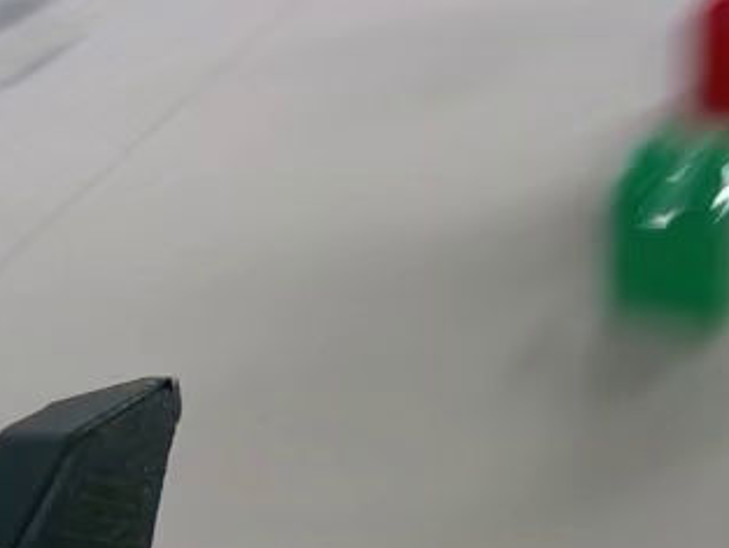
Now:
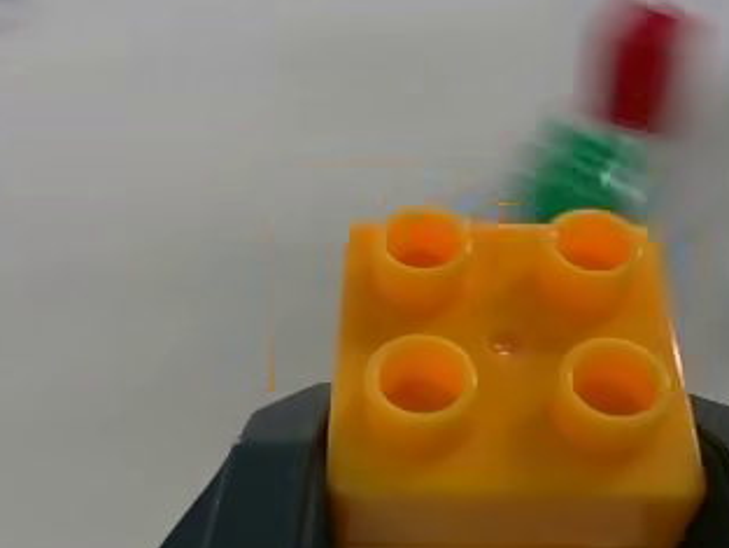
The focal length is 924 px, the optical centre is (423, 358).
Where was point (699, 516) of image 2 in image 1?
on the gripper
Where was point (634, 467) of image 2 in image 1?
moved
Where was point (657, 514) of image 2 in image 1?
on the gripper
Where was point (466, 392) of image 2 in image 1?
moved
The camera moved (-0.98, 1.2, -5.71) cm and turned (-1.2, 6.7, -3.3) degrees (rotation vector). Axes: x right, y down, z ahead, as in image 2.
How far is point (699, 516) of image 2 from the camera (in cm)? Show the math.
Same point in image 1: it moves with the camera, so can't triangulate
Depth ≈ 8.0 cm
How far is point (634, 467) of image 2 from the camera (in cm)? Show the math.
Same point in image 1: it moved, so can't triangulate
Depth ≈ 7.8 cm
